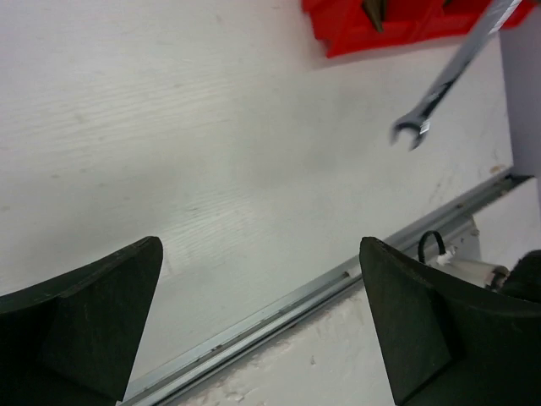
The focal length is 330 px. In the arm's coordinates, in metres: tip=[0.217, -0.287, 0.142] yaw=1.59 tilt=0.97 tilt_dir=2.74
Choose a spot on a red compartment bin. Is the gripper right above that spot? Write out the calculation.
Red compartment bin: pixel (341, 23)
Going straight down, the gripper lands at: (178, 222)
Gap right in the image ≈ 0.132 m
Gap up in the image ≈ 0.173 m
Image right, in the arm's axes = (cos(yaw), sin(yaw)) = (cos(1.59), sin(1.59)) = (-0.019, 1.000)
Image up, in the arm's axes = (-sin(yaw), cos(yaw)) = (-1.000, -0.019)
Move = gap right × image right + gap up × image up = 0.132 × (-0.019, 1.000) + 0.173 × (-1.000, -0.019) = (-0.176, 0.129) m
Target = tip + move = (0.217, -0.287) + (-0.176, 0.129) = (0.041, -0.158) m
Length of the move = √((-0.176)² + 0.129²) = 0.218 m
Lined up (within 0.02 m)? 0.218 ≥ 0.02, so no
